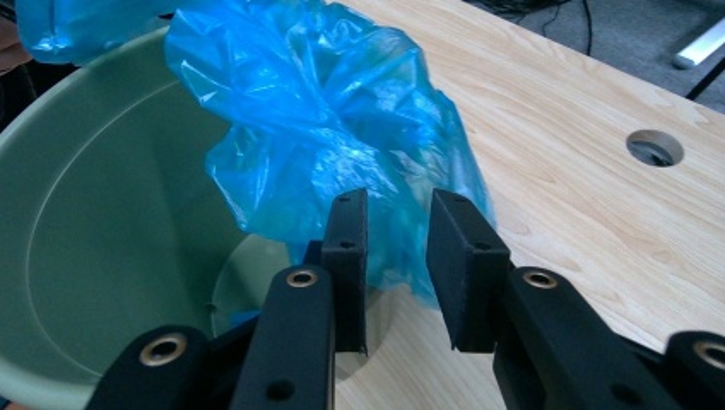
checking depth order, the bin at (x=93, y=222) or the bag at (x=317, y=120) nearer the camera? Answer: The bag
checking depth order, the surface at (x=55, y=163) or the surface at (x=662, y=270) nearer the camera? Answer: The surface at (x=55, y=163)
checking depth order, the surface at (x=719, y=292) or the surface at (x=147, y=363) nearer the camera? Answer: The surface at (x=147, y=363)
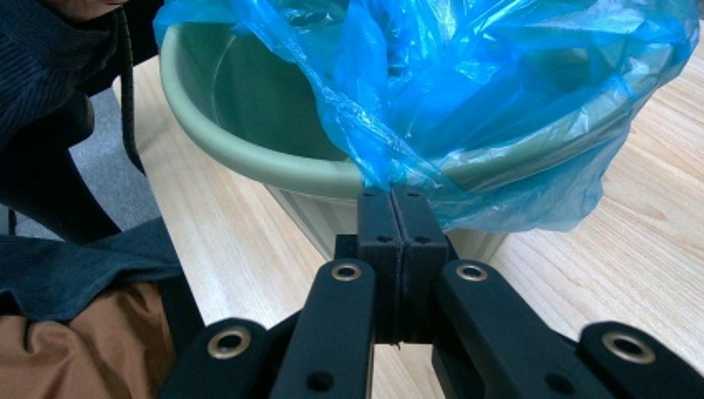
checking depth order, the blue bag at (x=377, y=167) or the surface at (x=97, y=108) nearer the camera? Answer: The blue bag at (x=377, y=167)
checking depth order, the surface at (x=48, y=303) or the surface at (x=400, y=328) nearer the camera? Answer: The surface at (x=400, y=328)
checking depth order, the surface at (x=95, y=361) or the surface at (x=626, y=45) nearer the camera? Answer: The surface at (x=626, y=45)
